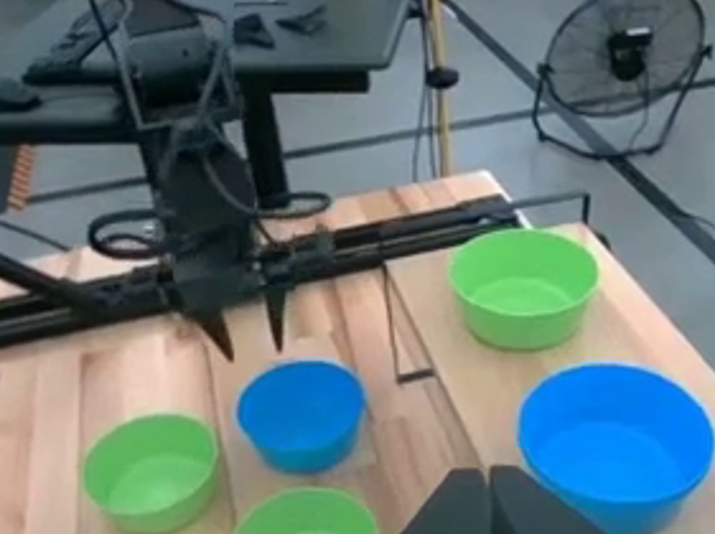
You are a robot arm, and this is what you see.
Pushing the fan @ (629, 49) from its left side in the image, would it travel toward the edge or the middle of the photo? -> the edge
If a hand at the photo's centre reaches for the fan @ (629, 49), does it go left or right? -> right
